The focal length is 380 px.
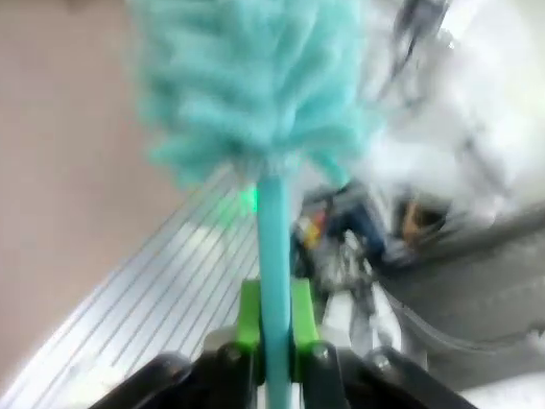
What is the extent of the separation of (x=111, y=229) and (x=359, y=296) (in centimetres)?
90.5

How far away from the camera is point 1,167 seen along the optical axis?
1.100ft

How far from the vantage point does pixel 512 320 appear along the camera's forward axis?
94.90 inches

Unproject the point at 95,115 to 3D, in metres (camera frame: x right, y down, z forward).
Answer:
(-0.249, -0.126, 0.484)

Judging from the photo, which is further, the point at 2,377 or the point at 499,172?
the point at 499,172

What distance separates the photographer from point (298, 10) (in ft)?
0.298

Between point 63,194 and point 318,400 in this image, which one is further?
point 63,194

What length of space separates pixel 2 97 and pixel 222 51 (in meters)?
0.412

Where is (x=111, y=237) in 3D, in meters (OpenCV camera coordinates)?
(-0.201, 0.041, 0.442)

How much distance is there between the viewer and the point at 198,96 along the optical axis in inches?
3.72

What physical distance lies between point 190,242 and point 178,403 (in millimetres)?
710

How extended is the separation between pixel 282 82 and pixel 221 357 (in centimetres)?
7.8

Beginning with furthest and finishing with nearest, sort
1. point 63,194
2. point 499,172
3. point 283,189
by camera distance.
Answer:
point 499,172, point 63,194, point 283,189

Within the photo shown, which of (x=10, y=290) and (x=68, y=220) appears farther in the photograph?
(x=68, y=220)

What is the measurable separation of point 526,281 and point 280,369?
3.315 metres

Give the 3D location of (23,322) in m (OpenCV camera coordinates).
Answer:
(-0.244, 0.116, 0.302)

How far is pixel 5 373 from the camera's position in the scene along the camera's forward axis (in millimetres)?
264

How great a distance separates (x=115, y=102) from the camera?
1.722 ft

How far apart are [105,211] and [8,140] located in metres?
0.153

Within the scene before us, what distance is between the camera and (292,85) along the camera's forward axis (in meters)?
0.096

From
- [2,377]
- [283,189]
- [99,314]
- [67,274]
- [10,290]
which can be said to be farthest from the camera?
[99,314]

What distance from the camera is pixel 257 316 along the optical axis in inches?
4.83

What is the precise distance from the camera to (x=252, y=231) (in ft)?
3.276
